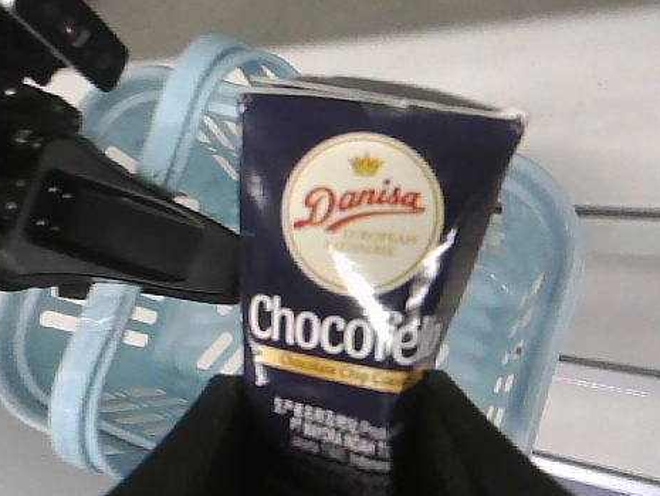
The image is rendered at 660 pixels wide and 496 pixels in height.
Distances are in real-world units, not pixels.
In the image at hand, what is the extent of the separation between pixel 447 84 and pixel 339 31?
120 millimetres

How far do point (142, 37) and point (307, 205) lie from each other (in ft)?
2.138

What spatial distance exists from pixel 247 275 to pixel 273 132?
0.067 feet

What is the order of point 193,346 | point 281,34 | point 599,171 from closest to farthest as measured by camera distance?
point 599,171 < point 193,346 < point 281,34

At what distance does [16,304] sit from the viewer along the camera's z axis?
37.5 centimetres

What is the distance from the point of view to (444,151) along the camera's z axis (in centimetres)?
8.8

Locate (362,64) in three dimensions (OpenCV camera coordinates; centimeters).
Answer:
(2.5, -13.7, 52.5)

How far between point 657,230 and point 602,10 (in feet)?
0.506

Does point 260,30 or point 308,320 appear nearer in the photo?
point 308,320

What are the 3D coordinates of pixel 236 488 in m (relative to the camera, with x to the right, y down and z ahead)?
(-0.014, 0.036, 0.107)

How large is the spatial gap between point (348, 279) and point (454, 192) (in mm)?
18

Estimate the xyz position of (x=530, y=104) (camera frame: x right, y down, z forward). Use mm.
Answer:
(124, -89, 437)

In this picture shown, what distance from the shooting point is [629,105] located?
404 millimetres

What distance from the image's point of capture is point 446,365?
423 mm

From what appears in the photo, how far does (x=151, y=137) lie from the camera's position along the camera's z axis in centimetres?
24.8

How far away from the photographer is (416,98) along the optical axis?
90 mm

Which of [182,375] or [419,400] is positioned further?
[182,375]

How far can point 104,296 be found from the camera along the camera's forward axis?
0.797ft

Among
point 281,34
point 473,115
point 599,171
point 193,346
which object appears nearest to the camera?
point 473,115

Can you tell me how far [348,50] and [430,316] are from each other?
475 mm

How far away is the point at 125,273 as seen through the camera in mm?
234

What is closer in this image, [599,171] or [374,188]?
[374,188]

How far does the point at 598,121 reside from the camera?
16.10 inches
